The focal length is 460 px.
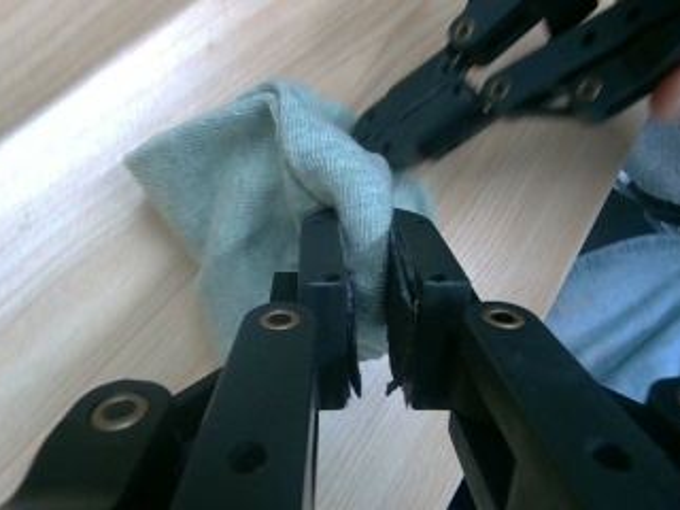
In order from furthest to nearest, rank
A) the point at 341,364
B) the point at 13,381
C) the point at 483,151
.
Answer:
the point at 483,151
the point at 13,381
the point at 341,364

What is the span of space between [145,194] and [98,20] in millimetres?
60

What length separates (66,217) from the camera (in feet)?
0.42

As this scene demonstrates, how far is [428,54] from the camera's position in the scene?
7.57 inches

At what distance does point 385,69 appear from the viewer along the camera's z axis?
0.18 m

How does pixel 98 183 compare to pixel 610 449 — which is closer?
pixel 610 449

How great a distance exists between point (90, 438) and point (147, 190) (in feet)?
0.26

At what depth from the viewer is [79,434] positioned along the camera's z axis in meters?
0.05

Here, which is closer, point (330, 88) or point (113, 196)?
point (113, 196)

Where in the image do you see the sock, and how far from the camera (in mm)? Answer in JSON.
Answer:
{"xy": [251, 181], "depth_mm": 105}

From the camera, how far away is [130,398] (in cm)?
6.1

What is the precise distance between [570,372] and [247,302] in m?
0.08

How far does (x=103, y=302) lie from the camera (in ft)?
0.42

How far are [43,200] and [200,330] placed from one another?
5.7 cm

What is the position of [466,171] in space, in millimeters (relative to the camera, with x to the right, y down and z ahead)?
(50, -34, 186)

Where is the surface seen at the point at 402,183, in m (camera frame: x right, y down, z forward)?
(0.022, -0.025, 0.162)

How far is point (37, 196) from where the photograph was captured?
12.6 cm

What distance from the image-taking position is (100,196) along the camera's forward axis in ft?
0.43
